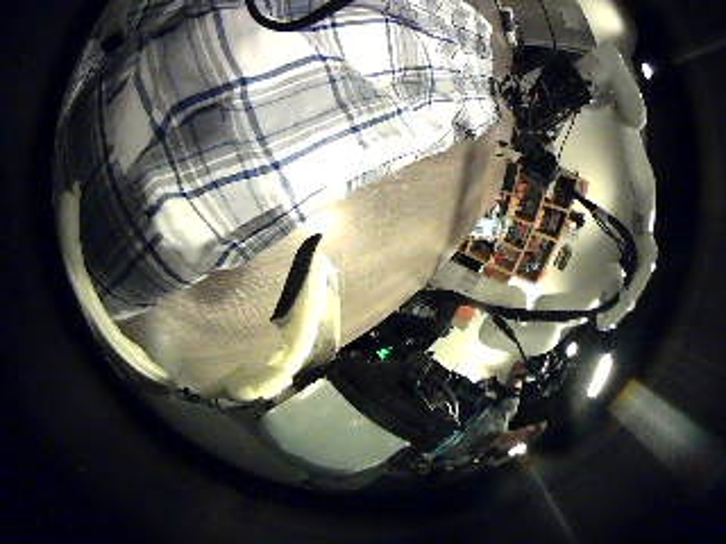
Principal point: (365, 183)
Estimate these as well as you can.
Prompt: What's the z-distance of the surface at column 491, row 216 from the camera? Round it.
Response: around 142 cm

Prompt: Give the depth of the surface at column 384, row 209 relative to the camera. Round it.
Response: around 15 cm

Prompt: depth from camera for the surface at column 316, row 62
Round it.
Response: around 6 cm

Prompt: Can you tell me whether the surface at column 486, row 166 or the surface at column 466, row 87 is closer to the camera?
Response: the surface at column 466, row 87

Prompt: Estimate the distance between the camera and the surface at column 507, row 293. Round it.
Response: around 29 cm

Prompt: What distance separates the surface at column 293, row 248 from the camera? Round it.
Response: around 10 cm

